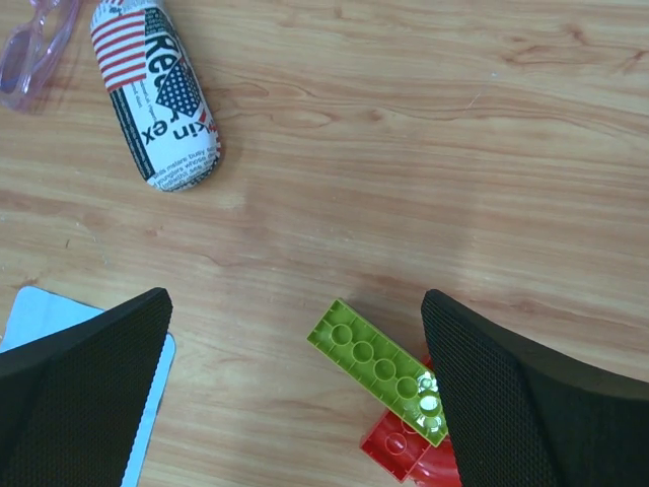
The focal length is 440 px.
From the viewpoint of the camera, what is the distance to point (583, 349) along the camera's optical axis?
0.270m

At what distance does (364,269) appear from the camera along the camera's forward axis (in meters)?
0.295

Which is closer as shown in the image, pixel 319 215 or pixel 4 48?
pixel 319 215

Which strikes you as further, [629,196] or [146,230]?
[146,230]

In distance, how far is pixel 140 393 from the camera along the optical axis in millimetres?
123

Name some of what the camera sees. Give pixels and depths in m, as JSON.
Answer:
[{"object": "flag-patterned case", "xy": [154, 93], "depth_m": 0.286}, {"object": "green brick", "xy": [379, 369], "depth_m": 0.258}]

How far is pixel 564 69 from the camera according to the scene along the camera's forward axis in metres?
0.289

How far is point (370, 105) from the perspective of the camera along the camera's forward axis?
305 millimetres

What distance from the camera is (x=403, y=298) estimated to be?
0.289 m

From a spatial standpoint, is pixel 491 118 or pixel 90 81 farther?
pixel 90 81

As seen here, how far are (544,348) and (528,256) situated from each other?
0.667ft

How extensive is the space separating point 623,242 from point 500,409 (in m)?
0.238

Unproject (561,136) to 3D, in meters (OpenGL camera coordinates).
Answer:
(0.153, 0.069, -0.285)

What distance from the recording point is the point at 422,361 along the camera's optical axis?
0.911 ft

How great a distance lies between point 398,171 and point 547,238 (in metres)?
0.104

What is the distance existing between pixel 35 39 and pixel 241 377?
0.988ft

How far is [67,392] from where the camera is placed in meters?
0.087

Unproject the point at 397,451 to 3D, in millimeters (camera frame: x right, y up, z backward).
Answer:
(43, -125, -262)
